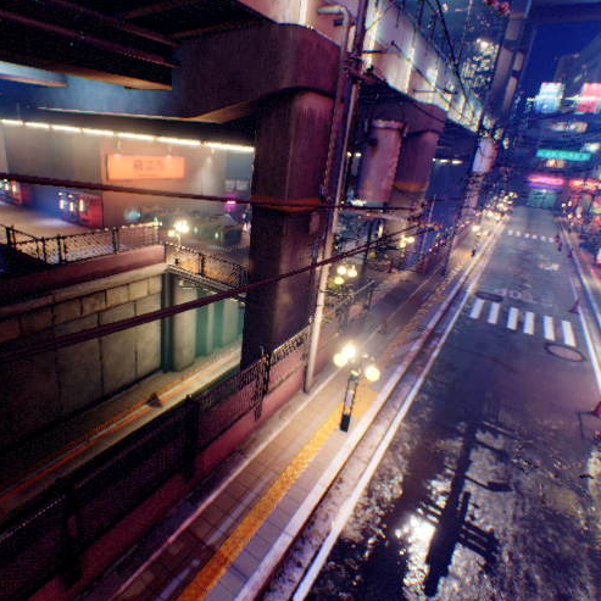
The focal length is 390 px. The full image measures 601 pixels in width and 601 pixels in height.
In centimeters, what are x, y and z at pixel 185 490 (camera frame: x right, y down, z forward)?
(-224, 366, 755)

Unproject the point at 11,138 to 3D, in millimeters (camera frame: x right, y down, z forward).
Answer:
(-22016, -12349, 27451)

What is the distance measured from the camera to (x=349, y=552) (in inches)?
289

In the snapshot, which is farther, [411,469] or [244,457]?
[411,469]

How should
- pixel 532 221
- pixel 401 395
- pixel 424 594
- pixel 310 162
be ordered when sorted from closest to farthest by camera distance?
pixel 424 594 → pixel 310 162 → pixel 401 395 → pixel 532 221

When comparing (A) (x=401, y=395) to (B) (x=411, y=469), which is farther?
(A) (x=401, y=395)

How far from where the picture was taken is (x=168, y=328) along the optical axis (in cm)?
2067

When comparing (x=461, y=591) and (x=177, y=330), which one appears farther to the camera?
(x=177, y=330)

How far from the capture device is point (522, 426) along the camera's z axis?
11.7m

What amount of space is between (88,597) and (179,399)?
14251 mm

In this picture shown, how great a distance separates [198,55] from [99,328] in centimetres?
1056

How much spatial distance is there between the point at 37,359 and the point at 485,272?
26.1 metres

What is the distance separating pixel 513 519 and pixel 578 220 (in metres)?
65.7

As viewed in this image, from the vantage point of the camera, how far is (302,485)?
828cm

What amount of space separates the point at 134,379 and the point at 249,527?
49.0ft

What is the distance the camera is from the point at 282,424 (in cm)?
990

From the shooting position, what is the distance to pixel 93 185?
230cm

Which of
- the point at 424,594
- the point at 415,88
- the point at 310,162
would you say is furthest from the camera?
the point at 415,88

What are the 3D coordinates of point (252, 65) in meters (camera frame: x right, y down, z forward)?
(-1.24, -6.04, 9.67)

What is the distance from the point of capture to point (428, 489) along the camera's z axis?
9.00 meters

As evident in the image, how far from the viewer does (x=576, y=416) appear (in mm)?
12515

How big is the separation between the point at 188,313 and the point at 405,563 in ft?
53.5

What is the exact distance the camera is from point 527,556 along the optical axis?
7890 millimetres
